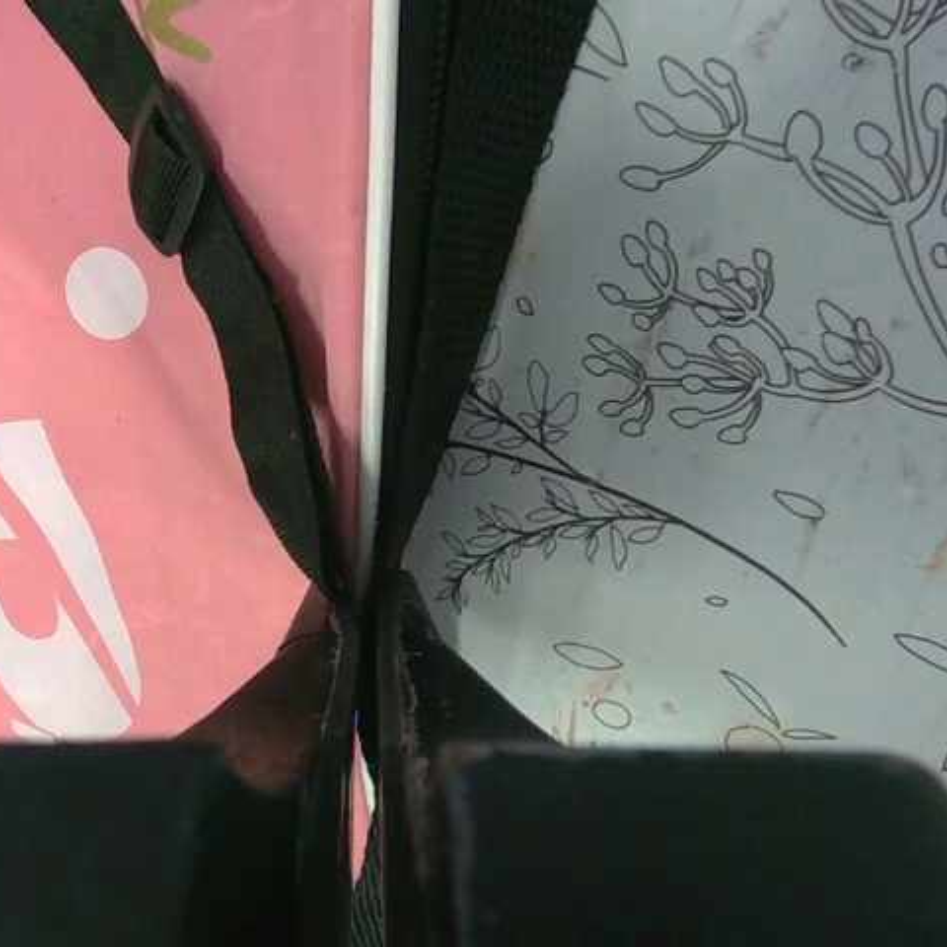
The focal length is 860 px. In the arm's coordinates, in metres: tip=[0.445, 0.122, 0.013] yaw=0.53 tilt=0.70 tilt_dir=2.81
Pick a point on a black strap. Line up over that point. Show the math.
Black strap: pixel (184, 218)
Where the gripper would land: (389, 572)
Gap right in the picture ≈ -0.032 m
Gap up in the picture ≈ 0.062 m
Picture right, in the arm's axes = (cos(yaw), sin(yaw)) = (cos(0.53), sin(0.53)) = (0.863, 0.506)
Picture up, in the arm's axes = (-sin(yaw), cos(yaw)) = (-0.506, 0.863)
Move = gap right * picture right + gap up * picture up = -0.032 * (0.863, 0.506) + 0.062 * (-0.506, 0.863) = (-0.059, 0.037) m
Goal = tip + move = (0.445, 0.122) + (-0.059, 0.037) = (0.386, 0.159) m
Distance to move = sqrt((-0.059)^2 + 0.037^2) = 0.070 m
Lined up to begin with (within 0.02 m)? 0.070 >= 0.02, so no
